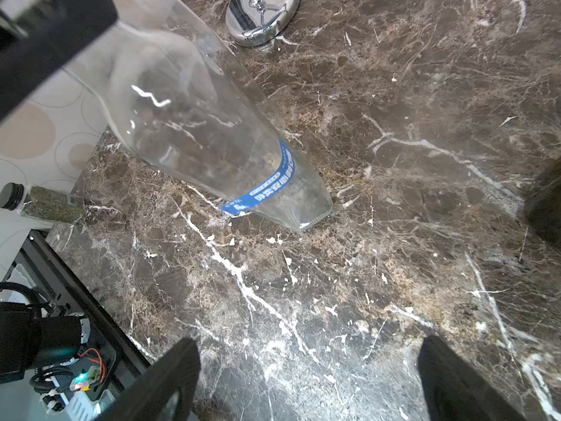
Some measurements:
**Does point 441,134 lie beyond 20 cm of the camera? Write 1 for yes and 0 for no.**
1

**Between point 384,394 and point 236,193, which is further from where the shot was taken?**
point 384,394

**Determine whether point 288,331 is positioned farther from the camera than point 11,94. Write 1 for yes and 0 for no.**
1

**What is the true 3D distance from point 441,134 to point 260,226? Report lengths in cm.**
24.5 cm

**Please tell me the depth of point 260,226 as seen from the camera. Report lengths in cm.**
36.0 cm

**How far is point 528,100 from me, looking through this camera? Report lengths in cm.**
24.3 cm

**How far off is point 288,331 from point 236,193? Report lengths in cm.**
19.8 cm

